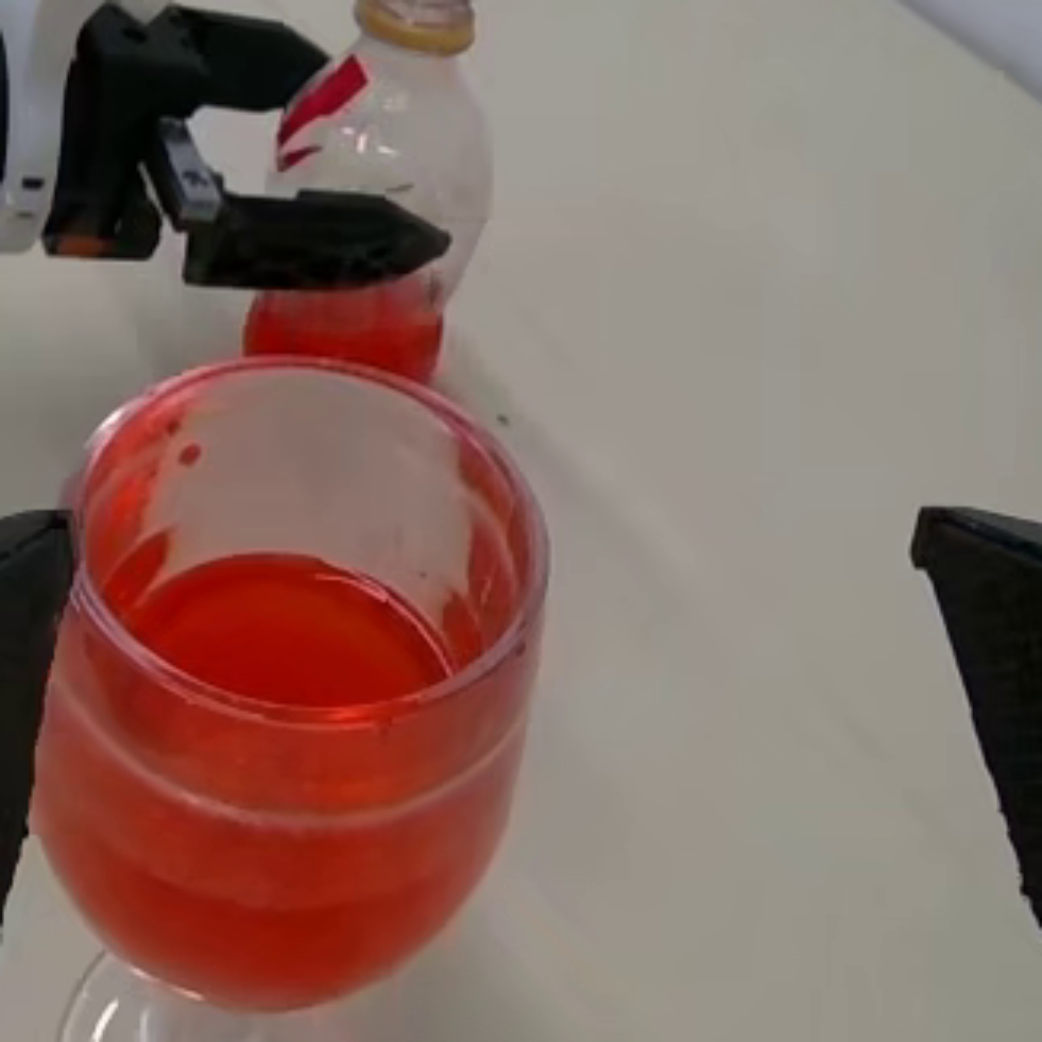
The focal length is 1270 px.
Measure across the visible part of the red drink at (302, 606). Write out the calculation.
Physical size: about 8.9 cm
Opposite edges: (239, 1007), (340, 365)
Size in pixels = sqrt((340 - 239)^2 + (1007 - 365)^2) = 650 px
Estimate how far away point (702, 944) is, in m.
0.294
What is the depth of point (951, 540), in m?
0.099
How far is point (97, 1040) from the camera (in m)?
0.258
